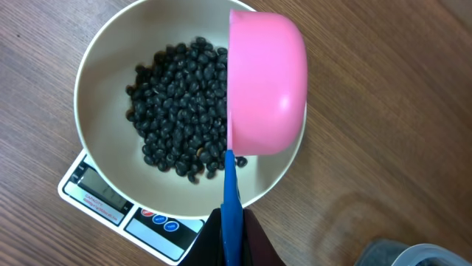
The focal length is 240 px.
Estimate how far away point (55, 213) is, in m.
0.253
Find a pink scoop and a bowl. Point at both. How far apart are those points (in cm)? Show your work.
Pink scoop: at (268, 71), depth ≈ 11.2 cm
Bowl: at (155, 23), depth ≈ 19.2 cm
Gap in the image plane ≈ 9.9 cm
Depth gap = 19.2 − 11.2 = 8.0 cm
Straight-line distance = √(gap in the image plane² + depth gap²) = √(9.9² + 8.0²) = 12.7 cm
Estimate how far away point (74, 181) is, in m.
0.239
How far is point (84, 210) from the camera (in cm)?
24.3
